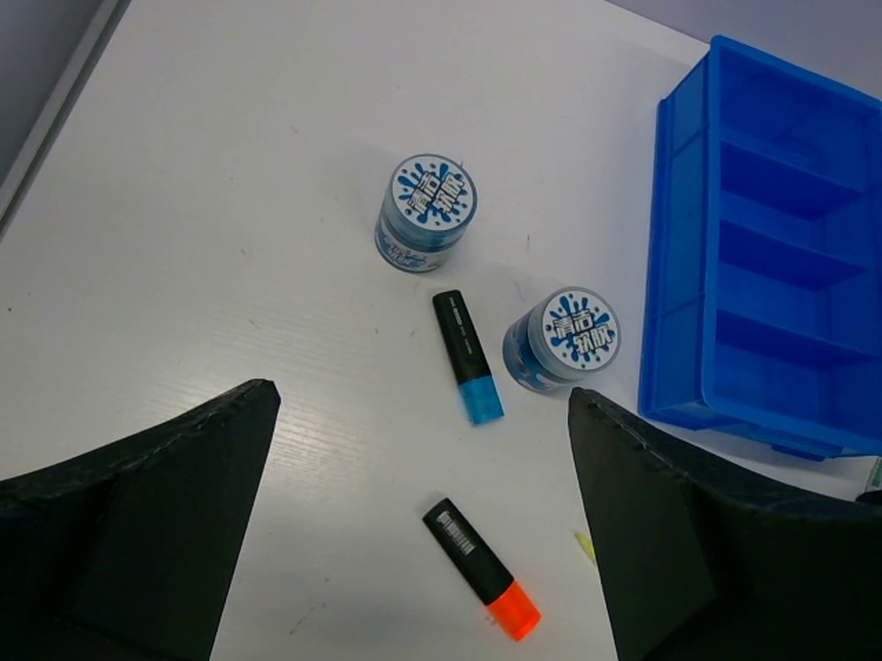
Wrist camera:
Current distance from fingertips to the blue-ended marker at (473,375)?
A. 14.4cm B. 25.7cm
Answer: B
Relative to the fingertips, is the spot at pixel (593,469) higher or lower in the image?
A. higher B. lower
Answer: B
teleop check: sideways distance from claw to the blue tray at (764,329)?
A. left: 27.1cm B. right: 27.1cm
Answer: B
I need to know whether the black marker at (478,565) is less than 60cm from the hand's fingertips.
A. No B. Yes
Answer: B
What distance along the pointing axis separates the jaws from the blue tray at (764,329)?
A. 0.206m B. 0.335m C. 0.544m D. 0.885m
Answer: A
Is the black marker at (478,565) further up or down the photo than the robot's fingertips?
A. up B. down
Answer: B
